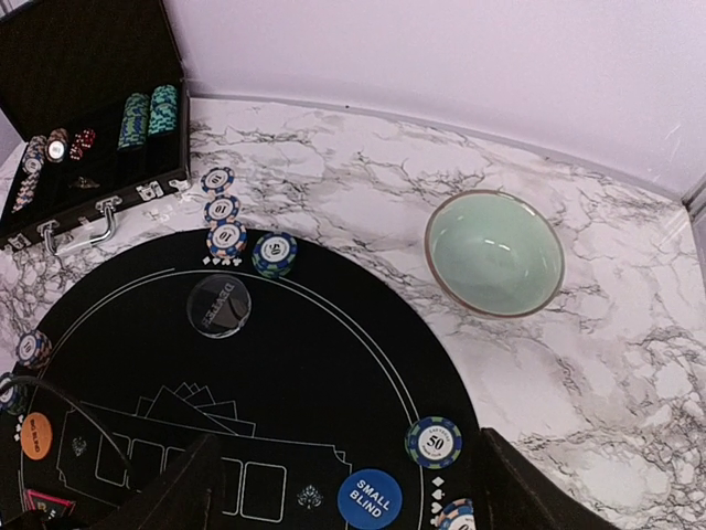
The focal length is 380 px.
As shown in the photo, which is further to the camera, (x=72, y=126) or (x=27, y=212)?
(x=72, y=126)

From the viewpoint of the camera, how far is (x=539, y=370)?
0.296 meters

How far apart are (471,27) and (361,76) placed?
0.521 ft

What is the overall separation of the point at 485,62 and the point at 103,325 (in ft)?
1.653

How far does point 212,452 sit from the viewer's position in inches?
3.39

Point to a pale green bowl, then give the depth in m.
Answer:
[494,253], 0.322 m

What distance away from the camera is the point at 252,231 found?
37.6 cm

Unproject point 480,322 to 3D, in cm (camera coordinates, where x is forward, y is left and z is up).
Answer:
(32.1, -12.1, -5.4)

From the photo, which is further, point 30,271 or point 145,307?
point 30,271

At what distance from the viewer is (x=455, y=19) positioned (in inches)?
13.53

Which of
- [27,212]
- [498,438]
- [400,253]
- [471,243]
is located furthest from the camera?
[27,212]

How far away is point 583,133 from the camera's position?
0.408 m

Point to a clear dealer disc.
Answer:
(218, 305)

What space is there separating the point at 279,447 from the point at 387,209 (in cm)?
24.9

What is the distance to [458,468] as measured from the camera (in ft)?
0.847

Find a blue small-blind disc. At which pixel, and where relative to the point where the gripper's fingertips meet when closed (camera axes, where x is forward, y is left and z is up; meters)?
(370, 499), offset (0.153, -0.019, -0.125)

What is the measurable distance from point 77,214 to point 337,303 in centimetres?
33.2

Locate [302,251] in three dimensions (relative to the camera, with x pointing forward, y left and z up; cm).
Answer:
(36.3, 3.9, 1.1)

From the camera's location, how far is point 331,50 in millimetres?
426

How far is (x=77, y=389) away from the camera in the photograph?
29.5cm
